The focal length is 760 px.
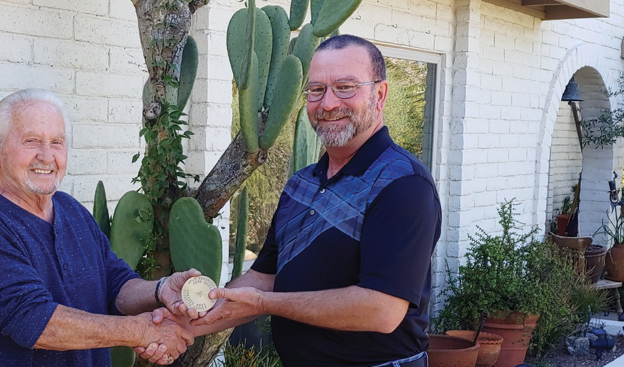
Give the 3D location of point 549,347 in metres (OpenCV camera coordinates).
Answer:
(2.15, 1.49, 6.85)

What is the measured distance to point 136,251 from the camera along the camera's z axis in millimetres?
3150

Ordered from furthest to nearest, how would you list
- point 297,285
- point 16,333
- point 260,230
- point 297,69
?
point 260,230 → point 297,69 → point 297,285 → point 16,333

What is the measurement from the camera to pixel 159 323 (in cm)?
246

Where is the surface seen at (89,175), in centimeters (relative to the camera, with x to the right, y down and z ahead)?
(-114, -4, 383)

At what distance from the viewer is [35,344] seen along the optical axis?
207 cm

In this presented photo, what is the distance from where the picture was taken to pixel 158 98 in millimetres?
3115

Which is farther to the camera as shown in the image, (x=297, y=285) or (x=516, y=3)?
(x=516, y=3)

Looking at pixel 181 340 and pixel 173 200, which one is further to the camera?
pixel 173 200

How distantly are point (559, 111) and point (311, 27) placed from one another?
9.38m

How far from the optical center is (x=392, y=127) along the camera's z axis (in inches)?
256

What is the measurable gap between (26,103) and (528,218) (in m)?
6.51

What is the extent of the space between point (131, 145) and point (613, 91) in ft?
24.4

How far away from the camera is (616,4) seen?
9.59 meters

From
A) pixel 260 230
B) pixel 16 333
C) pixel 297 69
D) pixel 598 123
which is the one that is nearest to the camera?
pixel 16 333

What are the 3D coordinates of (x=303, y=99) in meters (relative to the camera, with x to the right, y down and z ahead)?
(-0.06, -0.59, 5.30)

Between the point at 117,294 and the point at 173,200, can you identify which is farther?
the point at 173,200

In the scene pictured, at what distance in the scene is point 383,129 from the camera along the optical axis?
262cm

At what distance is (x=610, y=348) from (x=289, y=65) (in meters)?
5.16

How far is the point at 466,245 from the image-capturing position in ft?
22.9

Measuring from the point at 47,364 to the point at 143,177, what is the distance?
1083 millimetres

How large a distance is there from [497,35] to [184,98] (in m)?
4.75

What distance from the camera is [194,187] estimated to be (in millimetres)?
4474
